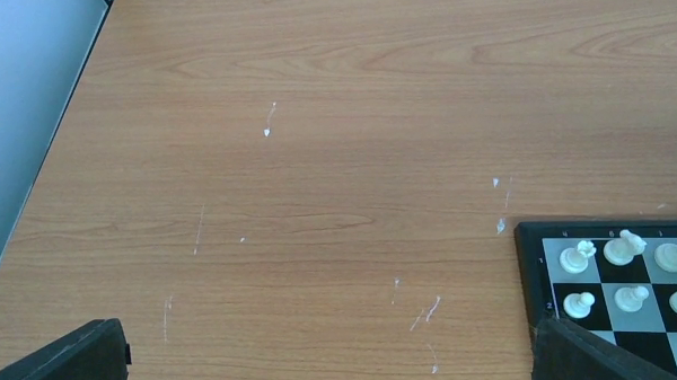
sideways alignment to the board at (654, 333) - Right: 0.207m.
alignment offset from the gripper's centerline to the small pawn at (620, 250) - Right: 0.194m, down: 0.089m.
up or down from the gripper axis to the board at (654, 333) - Down.
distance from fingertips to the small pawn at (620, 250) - 0.278m.
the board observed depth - 0.277m.
